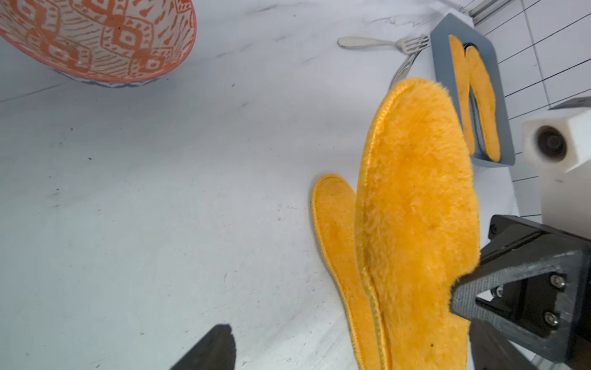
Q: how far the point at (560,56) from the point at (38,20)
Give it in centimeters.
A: around 79.8 centimeters
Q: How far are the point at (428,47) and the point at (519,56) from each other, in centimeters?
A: around 27.7 centimeters
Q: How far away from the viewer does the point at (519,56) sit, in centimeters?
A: around 56.3 centimeters
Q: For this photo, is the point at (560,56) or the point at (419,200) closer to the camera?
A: the point at (419,200)
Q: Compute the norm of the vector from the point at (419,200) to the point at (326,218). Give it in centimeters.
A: around 19.0 centimeters
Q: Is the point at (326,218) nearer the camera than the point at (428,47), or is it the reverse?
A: the point at (326,218)
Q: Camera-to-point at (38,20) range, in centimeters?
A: around 23.0 centimeters
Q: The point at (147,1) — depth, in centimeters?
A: around 25.9 centimeters
